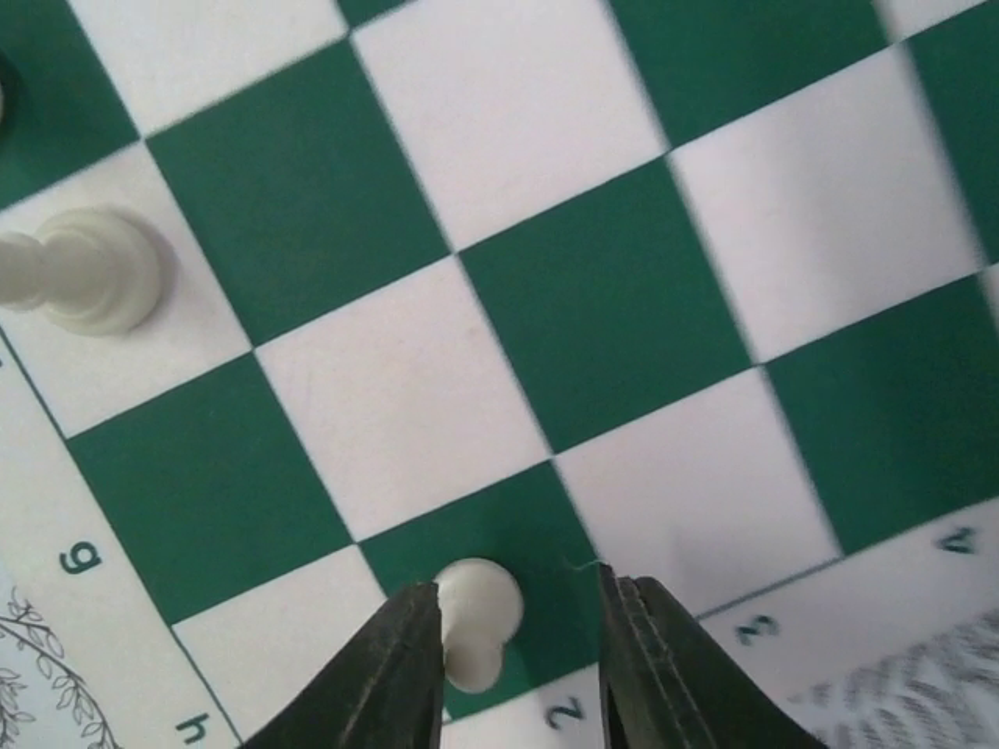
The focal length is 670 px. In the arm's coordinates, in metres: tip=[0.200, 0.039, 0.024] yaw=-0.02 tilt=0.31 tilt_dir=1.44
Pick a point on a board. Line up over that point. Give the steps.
Board: at (606, 297)
Going straight down, the gripper lands at: (532, 563)
Offset right in the picture ≈ 0.012 m
Offset up in the picture ≈ 0.045 m
Picture right, in the arm's axes = (cos(yaw), sin(yaw)) = (cos(-0.02), sin(-0.02)) = (1.000, -0.020)
Picture up, in the arm's axes = (-sin(yaw), cos(yaw)) = (0.020, 1.000)
Move = offset right · picture right + offset up · picture up = 0.012 · (1.000, -0.020) + 0.045 · (0.020, 1.000) = (0.013, 0.045) m
Goal = tip + move = (0.200, 0.039) + (0.013, 0.045) = (0.213, 0.084) m
Distance to move = √(0.013² + 0.045²) = 0.047 m
Lined up before moving (within 0.02 m)? 0.047 ≥ 0.02, so no
